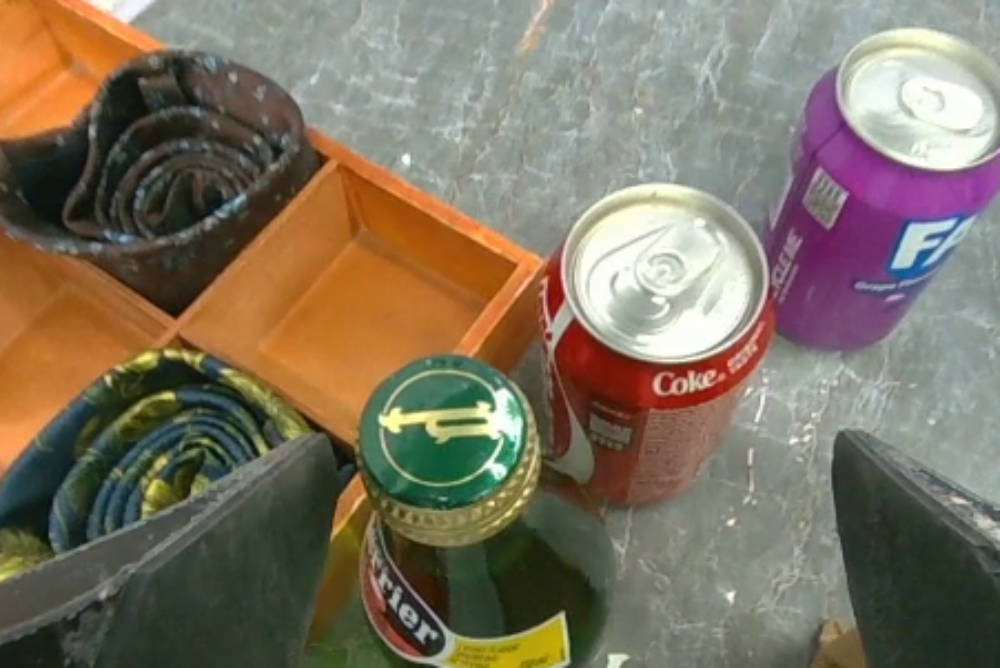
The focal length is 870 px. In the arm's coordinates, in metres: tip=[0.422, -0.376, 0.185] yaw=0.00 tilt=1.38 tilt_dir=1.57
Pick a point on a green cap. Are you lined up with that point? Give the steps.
Green cap: at (451, 453)
Going straight down, the gripper lands at: (582, 531)
Error right in the image ~ -0.019 m
Error up in the image ~ -0.009 m, after correcting for the viewing angle (in raw pixels, the point is above the landing spot)
Image right, in the arm's axes = (cos(yaw), sin(yaw)) = (cos(0.00), sin(0.00)) = (1.000, 0.000)
Image up, in the arm's axes = (-sin(yaw), cos(yaw)) = (0.000, 1.000)
Move = error right * image right + error up * image up = -0.019 * (1.000, 0.000) + (-0.009) * (0.000, 1.000) = (-0.019, -0.009) m
Target = tip + move = (0.422, -0.376) + (-0.019, -0.009) = (0.403, -0.385) m
Distance to move = sqrt((-0.019)**2 + (-0.009)**2) = 0.021 m
Lined up (within 0.02 m)? 0.021 >= 0.02, so no
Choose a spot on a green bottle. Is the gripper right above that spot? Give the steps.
Green bottle: at (484, 564)
Going straight down, the gripper lands at: (582, 531)
Error right in the image ~ -0.018 m
Error up in the image ~ -0.015 m
Image right, in the arm's axes = (cos(yaw), sin(yaw)) = (cos(0.00), sin(0.00)) = (1.000, 0.000)
Image up, in the arm's axes = (-sin(yaw), cos(yaw)) = (0.000, 1.000)
Move = error right * image right + error up * image up = -0.018 * (1.000, 0.000) + (-0.015) * (0.000, 1.000) = (-0.018, -0.015) m
Target = tip + move = (0.422, -0.376) + (-0.018, -0.015) = (0.404, -0.391) m
Distance to move = sqrt((-0.018)**2 + (-0.015)**2) = 0.023 m
Lined up (within 0.02 m)? 0.023 >= 0.02, so no
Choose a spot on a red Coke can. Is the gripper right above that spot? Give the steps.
Red Coke can: at (657, 309)
Going straight down, the gripper lands at: (582, 531)
Error right in the image ~ 0.019 m
Error up in the image ~ 0.058 m
Image right, in the arm's axes = (cos(yaw), sin(yaw)) = (cos(0.00), sin(0.00)) = (1.000, 0.000)
Image up, in the arm's axes = (-sin(yaw), cos(yaw)) = (0.000, 1.000)
Move = error right * image right + error up * image up = 0.019 * (1.000, 0.000) + 0.058 * (0.000, 1.000) = (0.019, 0.058) m
Target = tip + move = (0.422, -0.376) + (0.019, 0.058) = (0.441, -0.318) m
Distance to move = sqrt(0.019**2 + 0.058**2) = 0.061 m
Lined up (within 0.02 m)? 0.061 >= 0.02, so no
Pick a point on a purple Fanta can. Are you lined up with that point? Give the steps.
Purple Fanta can: at (907, 125)
Going straight down, the gripper lands at: (582, 531)
Error right in the image ~ 0.096 m
Error up in the image ~ 0.121 m
Image right, in the arm's axes = (cos(yaw), sin(yaw)) = (cos(0.00), sin(0.00)) = (1.000, 0.000)
Image up, in the arm's axes = (-sin(yaw), cos(yaw)) = (0.000, 1.000)
Move = error right * image right + error up * image up = 0.096 * (1.000, 0.000) + 0.121 * (0.000, 1.000) = (0.096, 0.121) m
Target = tip + move = (0.422, -0.376) + (0.096, 0.121) = (0.518, -0.255) m
Distance to move = sqrt(0.096**2 + 0.121**2) = 0.154 m
Lined up (within 0.02 m)? 0.154 >= 0.02, so no
